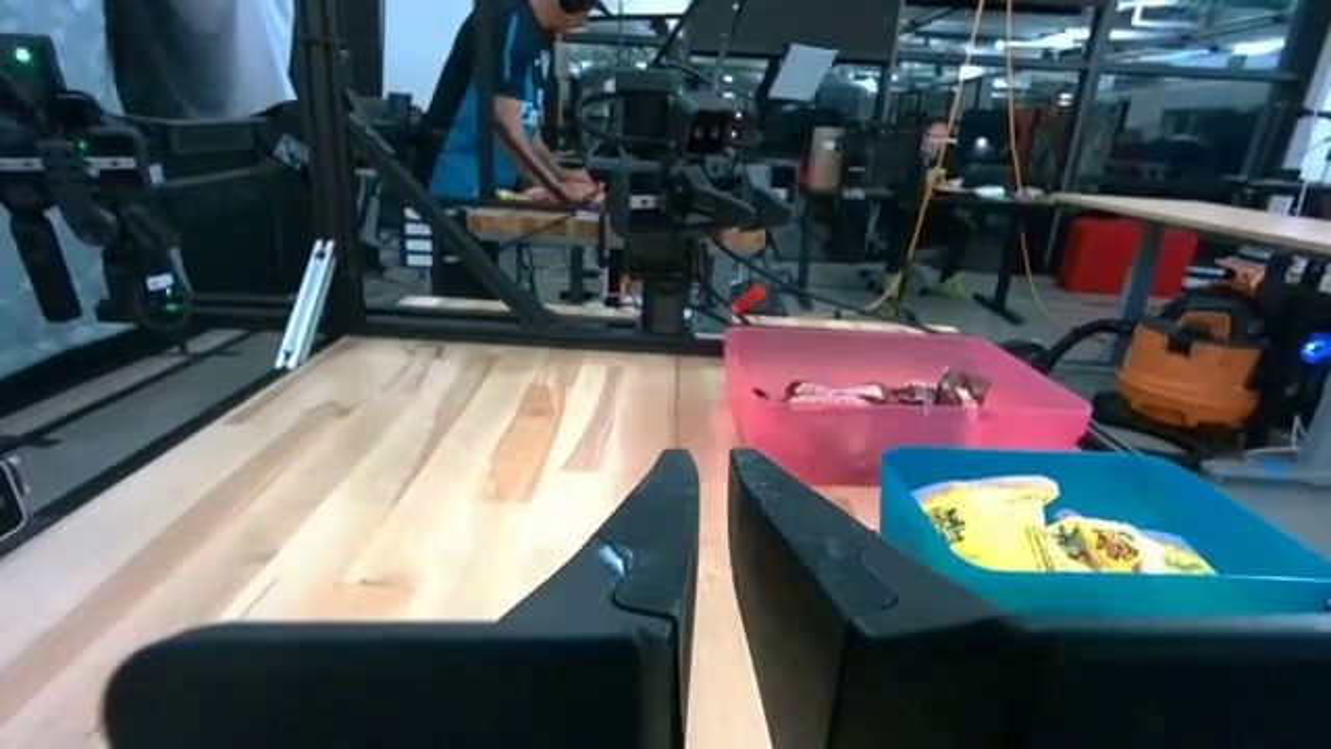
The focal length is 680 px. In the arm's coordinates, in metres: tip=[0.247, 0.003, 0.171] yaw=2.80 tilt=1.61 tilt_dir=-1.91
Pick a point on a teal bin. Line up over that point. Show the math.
Teal bin: pixel (1134, 489)
Spot straight below the gripper: below the image
Offset right in the image: about 0.292 m
Offset up in the image: about 0.272 m
Image right, in the arm's axes = (cos(yaw), sin(yaw)) = (cos(2.80), sin(2.80)) = (-0.942, 0.335)
Image up, in the arm's axes = (-sin(yaw), cos(yaw)) = (-0.335, -0.942)
Move = offset right * image right + offset up * image up = 0.292 * (-0.942, 0.335) + 0.272 * (-0.335, -0.942) = (-0.366, -0.158) m
Goal = tip + move = (0.247, 0.003) + (-0.366, -0.158) = (-0.119, -0.155) m
Distance to move = sqrt((-0.366)^2 + (-0.158)^2) = 0.399 m
Lined up before the move (within 0.02 m)? 0.399 >= 0.02, so no
